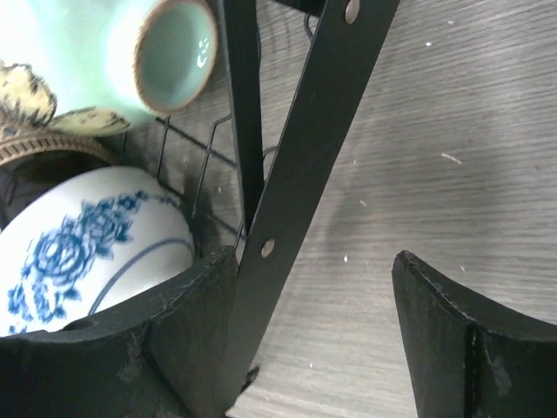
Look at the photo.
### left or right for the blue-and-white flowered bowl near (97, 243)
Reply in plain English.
left

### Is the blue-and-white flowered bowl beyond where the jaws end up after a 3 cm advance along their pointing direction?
No.

